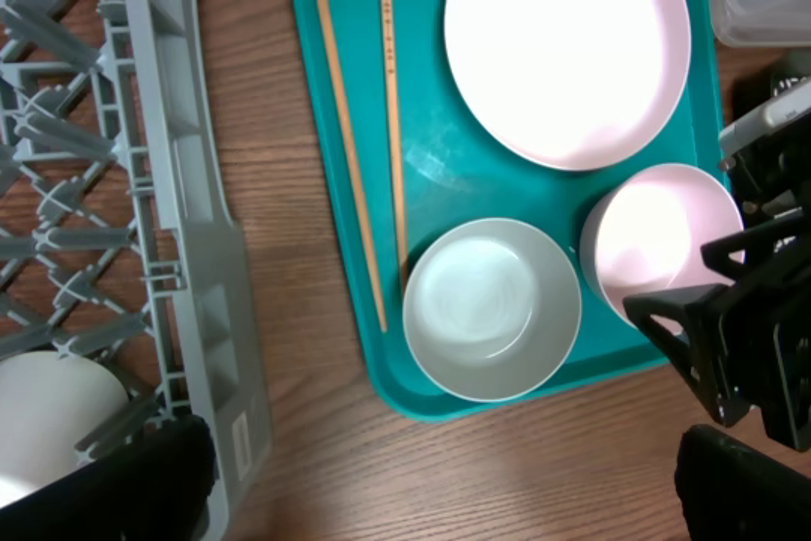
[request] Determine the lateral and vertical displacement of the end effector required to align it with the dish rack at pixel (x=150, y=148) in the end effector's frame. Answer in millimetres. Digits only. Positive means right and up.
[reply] [-135, 26]
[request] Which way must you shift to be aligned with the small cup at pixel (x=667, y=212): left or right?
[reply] right
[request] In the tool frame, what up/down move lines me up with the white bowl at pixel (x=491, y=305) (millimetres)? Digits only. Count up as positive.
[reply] -109
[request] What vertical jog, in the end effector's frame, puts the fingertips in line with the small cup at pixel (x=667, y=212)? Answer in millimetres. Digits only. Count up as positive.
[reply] -53
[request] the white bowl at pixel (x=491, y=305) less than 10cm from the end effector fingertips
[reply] nope
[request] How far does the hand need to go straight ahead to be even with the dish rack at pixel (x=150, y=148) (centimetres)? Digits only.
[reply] 15.3
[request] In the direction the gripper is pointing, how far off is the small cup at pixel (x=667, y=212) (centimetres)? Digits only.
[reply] 29.1
